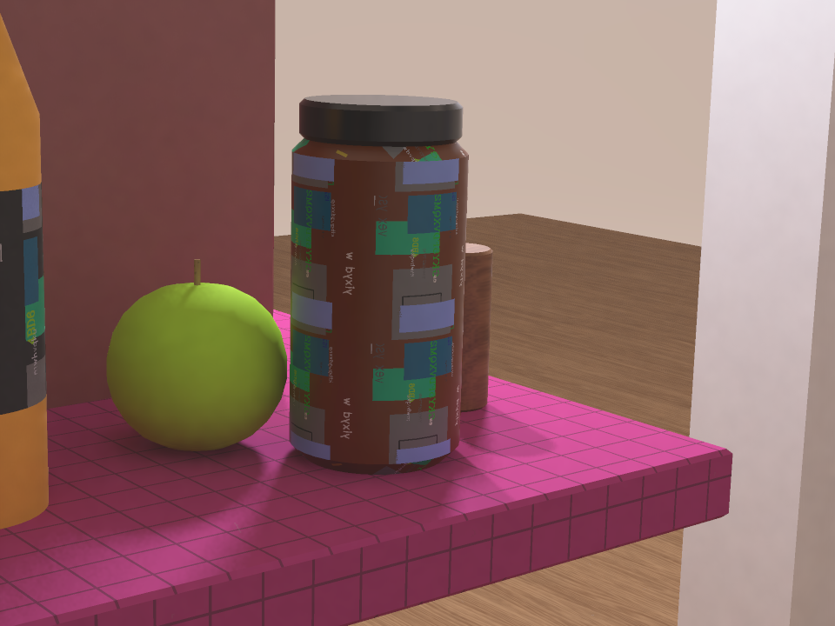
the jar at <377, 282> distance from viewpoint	57.5 centimeters
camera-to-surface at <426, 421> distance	59.3 centimeters
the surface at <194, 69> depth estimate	69.7 centimeters
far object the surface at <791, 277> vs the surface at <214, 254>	the surface at <791, 277>
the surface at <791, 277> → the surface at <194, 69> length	140.2 centimeters
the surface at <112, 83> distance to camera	67.1 centimeters
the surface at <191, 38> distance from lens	69.4 centimeters
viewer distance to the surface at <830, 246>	195.0 centimeters
